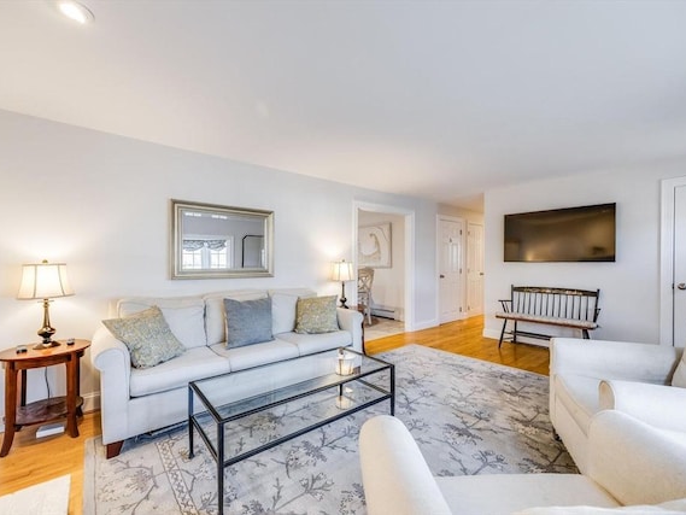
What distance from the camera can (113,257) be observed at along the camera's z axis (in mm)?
2621

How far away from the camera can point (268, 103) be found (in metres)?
2.14

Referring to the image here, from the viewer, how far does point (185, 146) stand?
2907mm

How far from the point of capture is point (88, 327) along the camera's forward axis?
8.16ft

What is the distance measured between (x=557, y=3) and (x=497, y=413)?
2.59 metres

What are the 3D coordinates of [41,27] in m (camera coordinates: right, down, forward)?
(-1.44, -1.10, 1.43)

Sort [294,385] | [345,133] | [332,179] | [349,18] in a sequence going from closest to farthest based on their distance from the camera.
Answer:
[349,18], [294,385], [345,133], [332,179]

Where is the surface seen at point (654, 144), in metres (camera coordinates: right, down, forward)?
(2.99, -1.09, 3.02)

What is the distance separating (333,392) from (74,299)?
2.22 metres

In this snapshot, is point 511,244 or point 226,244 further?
point 511,244

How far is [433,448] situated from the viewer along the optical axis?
1984 millimetres

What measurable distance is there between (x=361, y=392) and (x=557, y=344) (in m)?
1.39

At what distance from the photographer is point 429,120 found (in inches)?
95.3

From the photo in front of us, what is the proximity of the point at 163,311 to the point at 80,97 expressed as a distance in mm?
1636

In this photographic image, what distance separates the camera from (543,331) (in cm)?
435

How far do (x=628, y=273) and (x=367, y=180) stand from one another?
3341mm

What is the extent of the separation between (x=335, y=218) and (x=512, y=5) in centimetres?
304

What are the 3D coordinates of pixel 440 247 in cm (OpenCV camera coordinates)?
(183, -18, 582)

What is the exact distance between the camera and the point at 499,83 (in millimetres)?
1954

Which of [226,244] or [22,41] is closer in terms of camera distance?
[22,41]

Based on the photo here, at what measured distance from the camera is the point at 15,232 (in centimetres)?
220

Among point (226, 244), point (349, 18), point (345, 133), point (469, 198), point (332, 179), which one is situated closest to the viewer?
point (349, 18)

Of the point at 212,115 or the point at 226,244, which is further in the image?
the point at 226,244
